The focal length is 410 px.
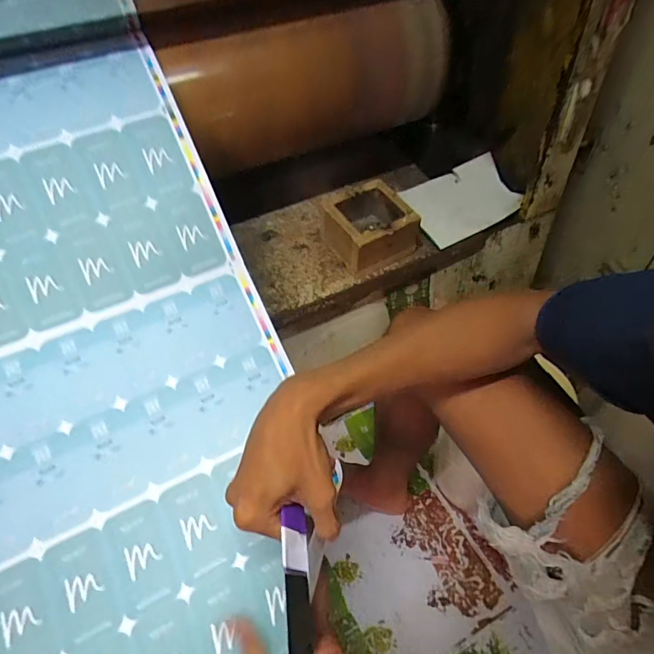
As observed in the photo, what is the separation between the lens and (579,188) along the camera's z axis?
34.44 inches

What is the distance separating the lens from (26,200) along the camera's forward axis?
45.1cm

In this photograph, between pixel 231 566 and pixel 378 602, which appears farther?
pixel 378 602

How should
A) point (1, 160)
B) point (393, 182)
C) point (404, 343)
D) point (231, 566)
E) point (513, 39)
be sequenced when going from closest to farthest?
point (404, 343) → point (231, 566) → point (1, 160) → point (513, 39) → point (393, 182)

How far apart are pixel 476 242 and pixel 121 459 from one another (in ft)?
2.15

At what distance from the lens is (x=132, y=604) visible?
0.38 m

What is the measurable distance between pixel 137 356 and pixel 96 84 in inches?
12.39

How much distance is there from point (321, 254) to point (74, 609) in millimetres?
564

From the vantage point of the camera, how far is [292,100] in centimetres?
82.2

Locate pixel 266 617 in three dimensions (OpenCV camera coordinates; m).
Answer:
(-0.052, 0.249, 0.355)

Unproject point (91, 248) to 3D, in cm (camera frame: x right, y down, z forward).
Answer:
(-26.3, -8.7, 46.2)

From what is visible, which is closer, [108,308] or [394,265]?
[108,308]

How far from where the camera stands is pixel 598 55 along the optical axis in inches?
23.16

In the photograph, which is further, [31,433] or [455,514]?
[455,514]

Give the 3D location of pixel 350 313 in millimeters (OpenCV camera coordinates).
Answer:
(43, -25, 740)

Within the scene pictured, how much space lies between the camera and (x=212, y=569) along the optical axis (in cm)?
39.1

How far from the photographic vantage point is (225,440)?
44.6 centimetres

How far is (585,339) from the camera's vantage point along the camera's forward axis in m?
0.35

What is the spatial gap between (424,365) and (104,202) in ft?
1.29

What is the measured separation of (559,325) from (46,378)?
1.644 feet

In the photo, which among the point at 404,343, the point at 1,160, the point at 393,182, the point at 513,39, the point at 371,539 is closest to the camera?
the point at 404,343

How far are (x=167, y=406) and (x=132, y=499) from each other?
0.313ft

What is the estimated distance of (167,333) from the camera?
46.5cm
